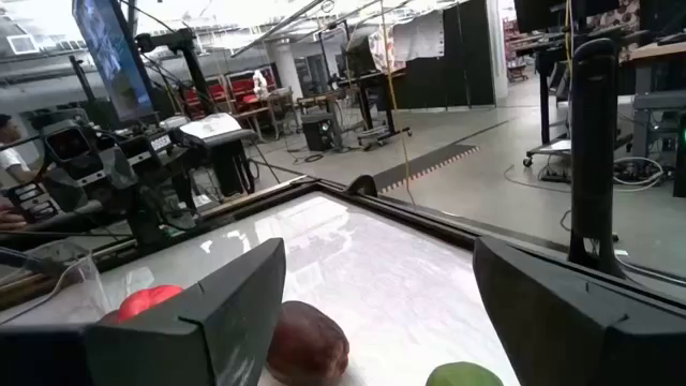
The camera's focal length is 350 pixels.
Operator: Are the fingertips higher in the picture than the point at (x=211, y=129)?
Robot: no
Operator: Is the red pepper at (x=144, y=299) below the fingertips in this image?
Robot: yes
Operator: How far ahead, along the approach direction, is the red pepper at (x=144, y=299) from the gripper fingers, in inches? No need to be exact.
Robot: 8
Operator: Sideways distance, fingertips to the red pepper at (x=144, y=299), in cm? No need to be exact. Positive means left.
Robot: 22
